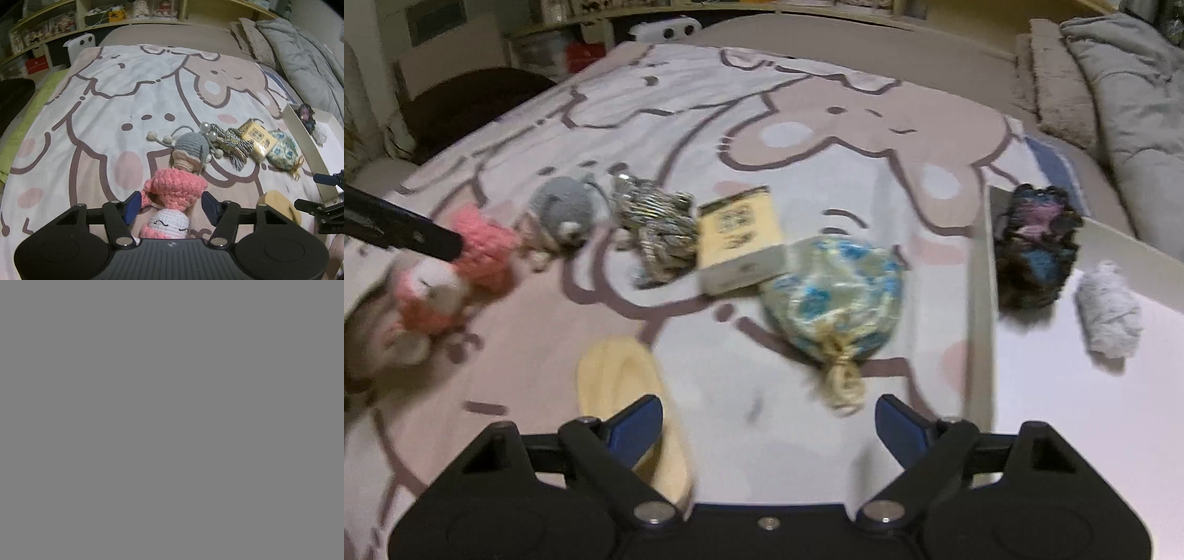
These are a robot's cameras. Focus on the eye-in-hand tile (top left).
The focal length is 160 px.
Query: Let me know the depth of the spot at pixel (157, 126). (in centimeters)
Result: about 27.8cm
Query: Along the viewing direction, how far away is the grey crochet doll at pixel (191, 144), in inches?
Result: about 8.3in
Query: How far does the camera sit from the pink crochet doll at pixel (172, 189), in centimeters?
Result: about 16.2cm
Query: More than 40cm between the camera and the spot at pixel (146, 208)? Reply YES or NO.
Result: NO
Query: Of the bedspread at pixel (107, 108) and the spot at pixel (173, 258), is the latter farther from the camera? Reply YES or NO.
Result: NO
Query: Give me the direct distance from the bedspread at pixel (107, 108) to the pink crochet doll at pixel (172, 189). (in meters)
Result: about 0.219m
